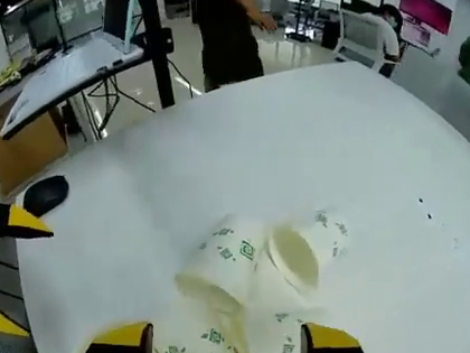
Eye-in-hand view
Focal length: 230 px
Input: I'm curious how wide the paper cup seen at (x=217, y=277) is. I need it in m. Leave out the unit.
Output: 0.054
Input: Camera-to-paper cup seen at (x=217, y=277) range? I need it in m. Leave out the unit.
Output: 0.186
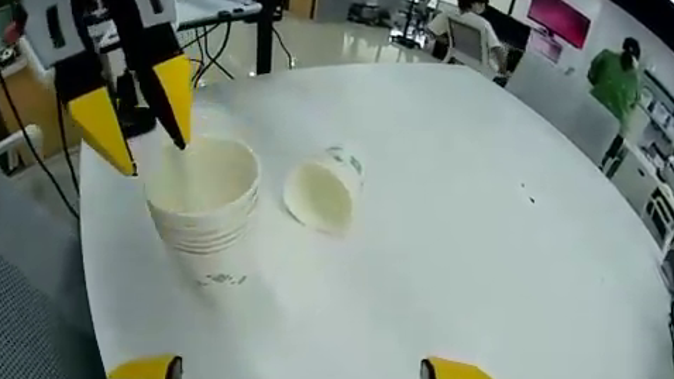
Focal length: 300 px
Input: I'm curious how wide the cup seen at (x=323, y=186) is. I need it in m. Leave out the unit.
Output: 0.073
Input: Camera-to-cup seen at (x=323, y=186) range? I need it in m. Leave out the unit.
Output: 0.280
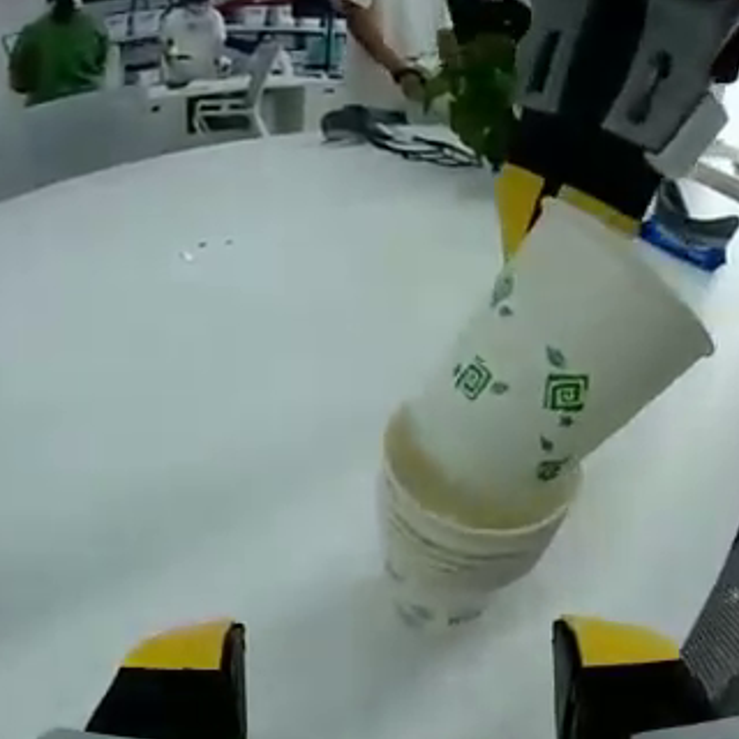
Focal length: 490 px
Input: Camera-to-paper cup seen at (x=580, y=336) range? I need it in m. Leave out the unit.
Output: 0.129
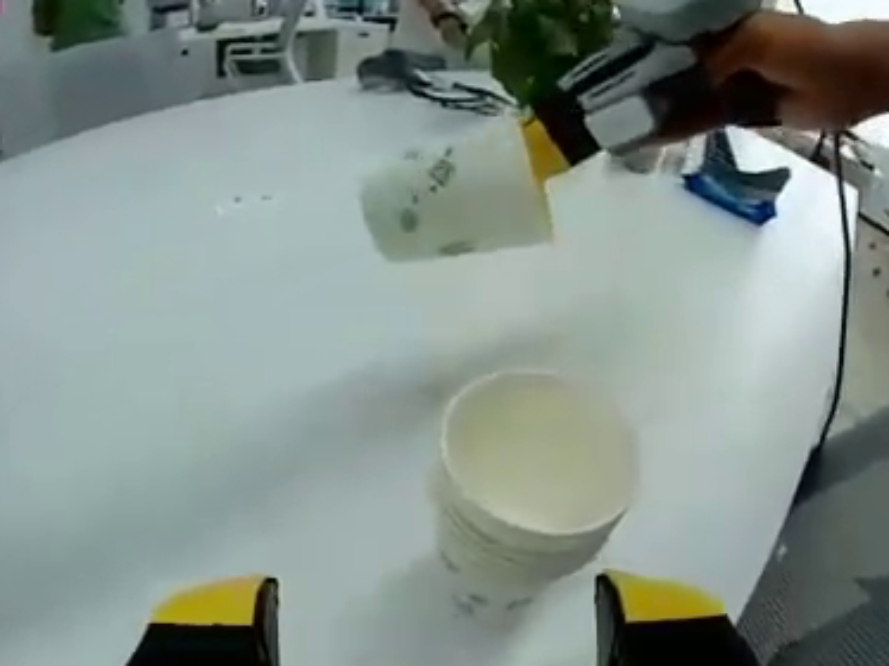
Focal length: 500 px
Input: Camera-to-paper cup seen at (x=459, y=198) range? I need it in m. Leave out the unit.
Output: 0.232
